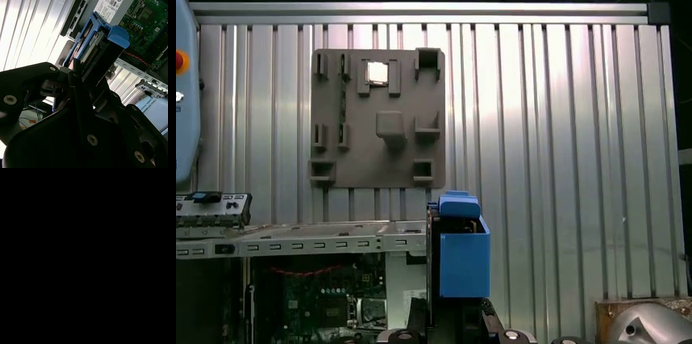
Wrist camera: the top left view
the depth at the spot at pixel <133, 146>? Answer: roughly 7.6 cm
dist the spot at pixel <129, 84> to the disk near <104, 38>? Answer: roughly 46.5 cm
I'm trying to figure out if the disk near <104, 38> or the spot at pixel <78, 23> is closer to the camera. Which? Answer: the disk near <104, 38>
